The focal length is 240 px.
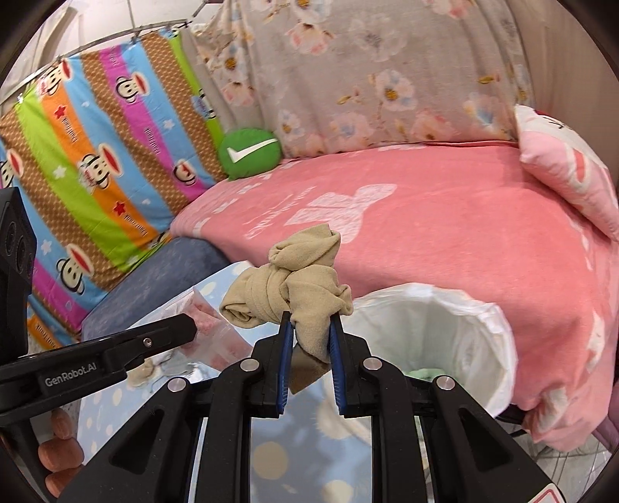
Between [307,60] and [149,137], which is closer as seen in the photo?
[307,60]

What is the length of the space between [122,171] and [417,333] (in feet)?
4.06

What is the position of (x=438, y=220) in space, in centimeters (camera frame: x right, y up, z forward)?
(24.9, 7.7, 42.0)

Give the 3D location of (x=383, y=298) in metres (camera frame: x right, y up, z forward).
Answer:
(0.111, -0.059, 0.354)

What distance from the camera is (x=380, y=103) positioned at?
0.76 metres

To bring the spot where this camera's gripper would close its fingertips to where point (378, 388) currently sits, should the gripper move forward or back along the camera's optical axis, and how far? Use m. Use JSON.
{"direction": "back", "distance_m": 0.061}

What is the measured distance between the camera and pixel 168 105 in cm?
87.4

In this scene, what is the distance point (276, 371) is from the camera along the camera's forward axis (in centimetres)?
7.7

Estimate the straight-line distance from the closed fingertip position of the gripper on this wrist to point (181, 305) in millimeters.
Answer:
89

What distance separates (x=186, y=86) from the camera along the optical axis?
36.02 inches

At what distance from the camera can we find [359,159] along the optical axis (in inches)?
34.09

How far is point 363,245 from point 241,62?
3.776ft

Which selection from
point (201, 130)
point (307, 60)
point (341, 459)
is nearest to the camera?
point (341, 459)

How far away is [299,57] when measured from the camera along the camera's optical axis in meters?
0.75

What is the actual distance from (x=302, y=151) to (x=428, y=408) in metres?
1.29

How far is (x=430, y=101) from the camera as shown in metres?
0.65

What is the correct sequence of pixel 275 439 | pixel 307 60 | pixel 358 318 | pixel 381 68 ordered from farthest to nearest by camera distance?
pixel 307 60 > pixel 381 68 > pixel 358 318 > pixel 275 439

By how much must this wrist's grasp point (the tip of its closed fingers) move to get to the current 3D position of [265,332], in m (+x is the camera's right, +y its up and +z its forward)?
(-0.079, -0.088, 0.266)

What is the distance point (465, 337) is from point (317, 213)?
1.451 feet

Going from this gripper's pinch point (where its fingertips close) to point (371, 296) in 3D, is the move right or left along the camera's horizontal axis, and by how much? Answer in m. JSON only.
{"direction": "right", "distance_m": 0.092}

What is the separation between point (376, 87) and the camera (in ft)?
2.35

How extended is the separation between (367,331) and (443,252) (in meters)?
0.18

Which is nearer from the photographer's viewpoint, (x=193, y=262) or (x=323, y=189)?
(x=323, y=189)

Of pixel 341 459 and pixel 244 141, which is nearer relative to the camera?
pixel 341 459

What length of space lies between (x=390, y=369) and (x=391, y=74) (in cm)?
94.6

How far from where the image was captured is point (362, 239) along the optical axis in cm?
45.4

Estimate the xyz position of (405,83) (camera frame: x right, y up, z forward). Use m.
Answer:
(0.341, 0.636, 0.642)
